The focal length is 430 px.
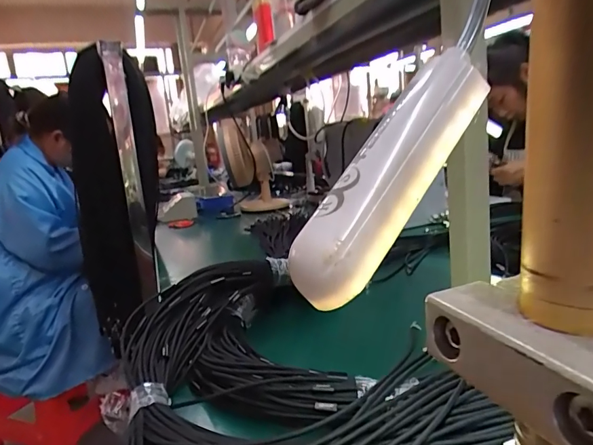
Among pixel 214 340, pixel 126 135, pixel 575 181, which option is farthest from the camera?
pixel 126 135

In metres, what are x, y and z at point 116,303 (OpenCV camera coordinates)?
(-0.450, 0.202, 1.075)

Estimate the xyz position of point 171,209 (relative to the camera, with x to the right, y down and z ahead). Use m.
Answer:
(-0.446, -0.047, 1.544)

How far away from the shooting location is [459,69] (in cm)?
12.2

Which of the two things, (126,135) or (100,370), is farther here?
(100,370)

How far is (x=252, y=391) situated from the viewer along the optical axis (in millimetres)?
389

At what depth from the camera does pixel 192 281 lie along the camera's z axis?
54.5 centimetres

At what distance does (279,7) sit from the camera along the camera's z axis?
102.6 centimetres

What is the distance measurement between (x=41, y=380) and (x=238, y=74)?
1137 mm

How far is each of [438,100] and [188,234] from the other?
1.424 m

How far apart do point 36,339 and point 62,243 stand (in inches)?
12.55

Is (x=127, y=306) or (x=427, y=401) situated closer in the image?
(x=427, y=401)

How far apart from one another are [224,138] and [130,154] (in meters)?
0.503

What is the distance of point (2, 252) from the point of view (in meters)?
1.246

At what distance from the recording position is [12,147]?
1.272 m

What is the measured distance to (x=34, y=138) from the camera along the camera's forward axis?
1.308 meters

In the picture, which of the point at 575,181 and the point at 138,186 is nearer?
the point at 575,181

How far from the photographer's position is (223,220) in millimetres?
1536

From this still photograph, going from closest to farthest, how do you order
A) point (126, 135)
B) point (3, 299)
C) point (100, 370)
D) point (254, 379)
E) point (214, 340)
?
1. point (254, 379)
2. point (214, 340)
3. point (126, 135)
4. point (3, 299)
5. point (100, 370)

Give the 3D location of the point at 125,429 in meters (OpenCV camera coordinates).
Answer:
(-0.151, 0.183, 0.379)

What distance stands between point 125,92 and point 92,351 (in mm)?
885

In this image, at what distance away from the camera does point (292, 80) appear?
4.731 ft

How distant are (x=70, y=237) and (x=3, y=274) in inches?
8.31
